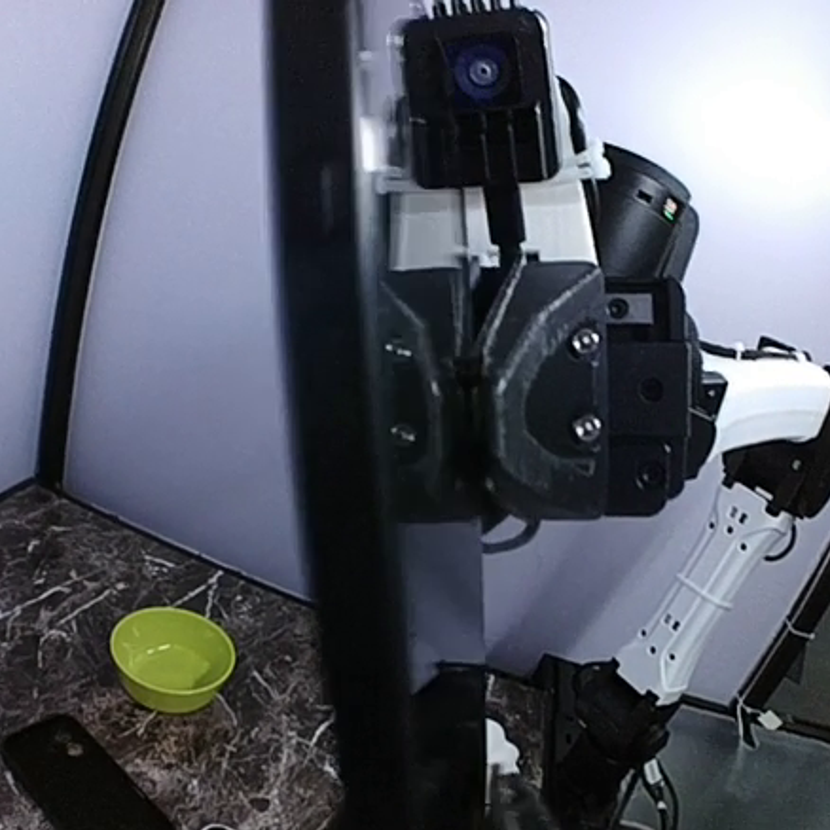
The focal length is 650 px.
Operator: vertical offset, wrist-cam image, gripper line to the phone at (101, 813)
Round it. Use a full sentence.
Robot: Relative to where the jaws point in the wrist view, the phone at (101, 813) is 31 cm down.
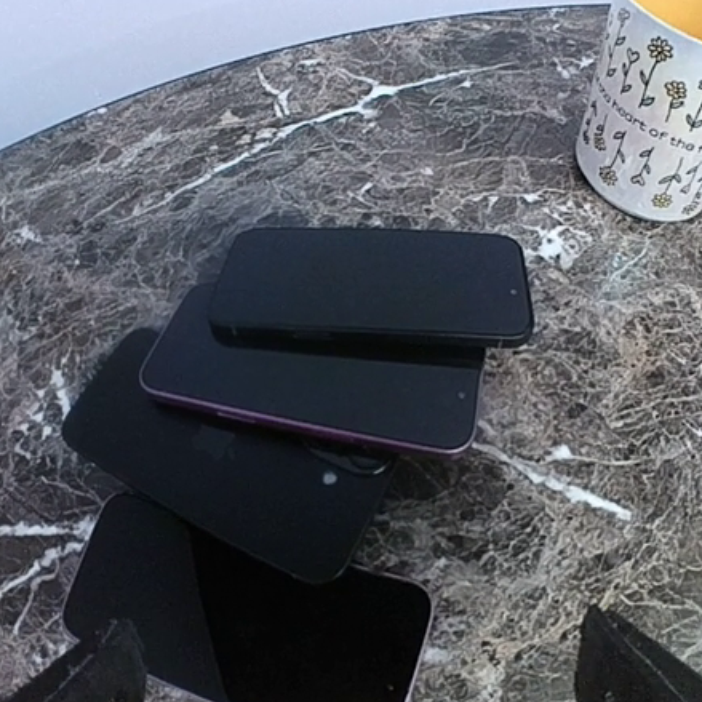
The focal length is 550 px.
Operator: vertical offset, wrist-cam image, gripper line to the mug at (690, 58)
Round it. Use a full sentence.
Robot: Relative to where the jaws point in the wrist view, the mug at (690, 58) is 13 cm up.
